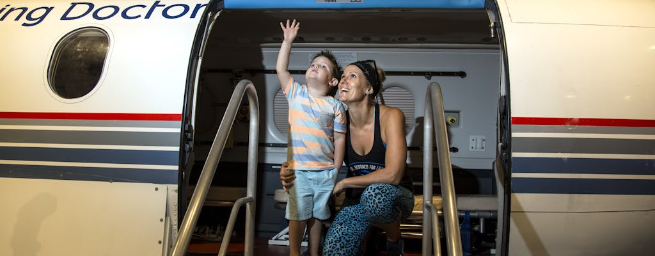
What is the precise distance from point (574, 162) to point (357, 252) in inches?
51.6

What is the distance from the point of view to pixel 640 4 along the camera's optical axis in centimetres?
309

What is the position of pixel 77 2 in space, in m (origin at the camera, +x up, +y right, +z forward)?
(0.87, -1.73, 3.42)

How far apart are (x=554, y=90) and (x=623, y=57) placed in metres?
0.48

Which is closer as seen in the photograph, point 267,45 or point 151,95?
point 151,95

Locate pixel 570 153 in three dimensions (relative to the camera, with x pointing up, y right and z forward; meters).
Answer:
(-0.14, 1.36, 2.77)

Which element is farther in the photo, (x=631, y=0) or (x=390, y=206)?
(x=631, y=0)

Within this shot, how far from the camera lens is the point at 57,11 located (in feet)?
11.0

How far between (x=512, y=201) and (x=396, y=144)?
71 cm

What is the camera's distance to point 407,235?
458 cm

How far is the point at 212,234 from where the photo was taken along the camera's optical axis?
16.4 feet

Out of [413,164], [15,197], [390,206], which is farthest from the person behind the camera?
[413,164]

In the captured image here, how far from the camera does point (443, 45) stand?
187 inches

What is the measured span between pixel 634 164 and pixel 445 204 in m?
1.44

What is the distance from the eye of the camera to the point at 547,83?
2789 millimetres

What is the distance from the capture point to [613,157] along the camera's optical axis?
2791 millimetres

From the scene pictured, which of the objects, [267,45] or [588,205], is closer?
[588,205]

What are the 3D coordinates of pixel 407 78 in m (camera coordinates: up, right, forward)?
(0.49, 0.78, 4.88)

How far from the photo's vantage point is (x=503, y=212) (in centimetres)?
280

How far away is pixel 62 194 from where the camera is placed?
2980 millimetres

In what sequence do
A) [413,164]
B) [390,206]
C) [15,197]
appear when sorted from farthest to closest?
1. [413,164]
2. [15,197]
3. [390,206]

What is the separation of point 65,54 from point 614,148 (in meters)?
3.43

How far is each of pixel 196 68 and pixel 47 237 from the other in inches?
53.1
